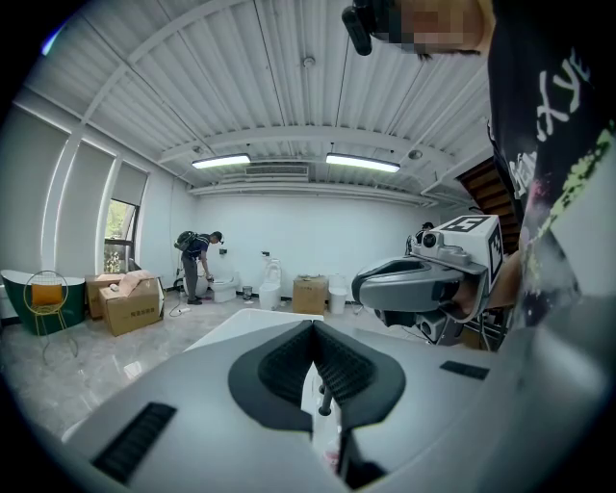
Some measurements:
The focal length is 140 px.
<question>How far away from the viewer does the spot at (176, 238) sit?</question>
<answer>3.10 m</answer>
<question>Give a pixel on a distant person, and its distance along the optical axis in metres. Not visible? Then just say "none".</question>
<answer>(194, 265), 2.59 m</answer>
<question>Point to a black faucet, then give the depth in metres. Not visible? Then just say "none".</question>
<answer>none</answer>
